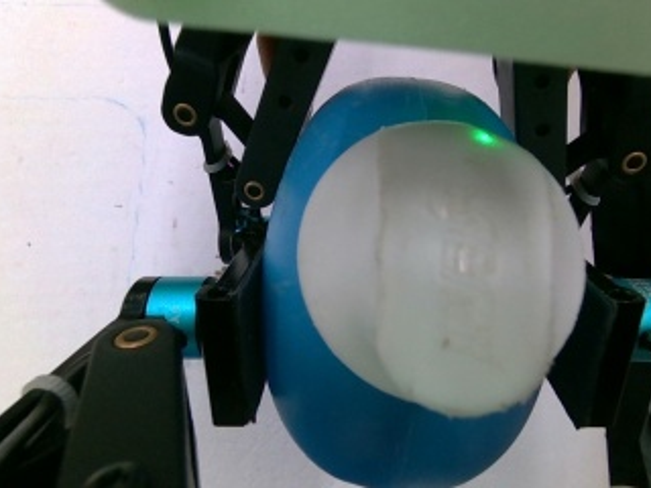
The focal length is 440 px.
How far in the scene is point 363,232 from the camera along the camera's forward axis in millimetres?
63

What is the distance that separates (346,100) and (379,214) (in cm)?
3.5

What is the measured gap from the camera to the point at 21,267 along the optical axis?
0.293m

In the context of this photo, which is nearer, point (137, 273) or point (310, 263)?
point (310, 263)

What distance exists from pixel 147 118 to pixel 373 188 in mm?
284

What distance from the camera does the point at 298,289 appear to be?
8.1 cm

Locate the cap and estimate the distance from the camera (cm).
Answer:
(438,271), 5.8 cm

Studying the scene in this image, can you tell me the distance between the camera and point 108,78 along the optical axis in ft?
1.028

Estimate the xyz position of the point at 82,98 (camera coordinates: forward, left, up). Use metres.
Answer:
(0.312, 0.164, 0.099)

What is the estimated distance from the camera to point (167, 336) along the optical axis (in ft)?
0.240

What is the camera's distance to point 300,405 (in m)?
0.085

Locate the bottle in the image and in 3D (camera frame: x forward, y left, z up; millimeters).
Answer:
(387, 295), at (60, -9, -7)

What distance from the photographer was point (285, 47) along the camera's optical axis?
12.5 centimetres

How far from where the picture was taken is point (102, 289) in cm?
28.8

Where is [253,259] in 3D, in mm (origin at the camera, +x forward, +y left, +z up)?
(94, 15, -3)

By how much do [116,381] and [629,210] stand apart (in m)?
0.457

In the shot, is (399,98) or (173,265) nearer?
(399,98)

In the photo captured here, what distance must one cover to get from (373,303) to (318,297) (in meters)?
0.010

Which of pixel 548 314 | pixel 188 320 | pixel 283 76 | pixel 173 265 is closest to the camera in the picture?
pixel 548 314
